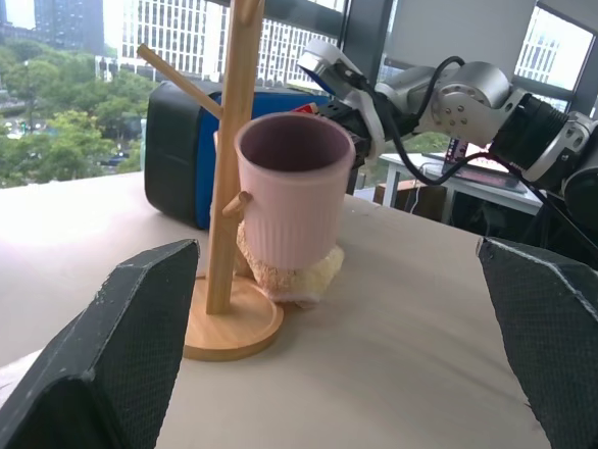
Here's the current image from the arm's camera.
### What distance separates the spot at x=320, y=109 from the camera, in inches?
Approx. 15.8 inches

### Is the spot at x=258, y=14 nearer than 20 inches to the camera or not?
Yep

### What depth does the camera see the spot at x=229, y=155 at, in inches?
Approx. 11.3 inches

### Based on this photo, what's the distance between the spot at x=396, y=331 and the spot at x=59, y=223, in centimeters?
Approx. 39.9 centimeters

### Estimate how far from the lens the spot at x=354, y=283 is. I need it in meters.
Approx. 0.426 meters

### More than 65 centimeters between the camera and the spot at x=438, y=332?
Nope

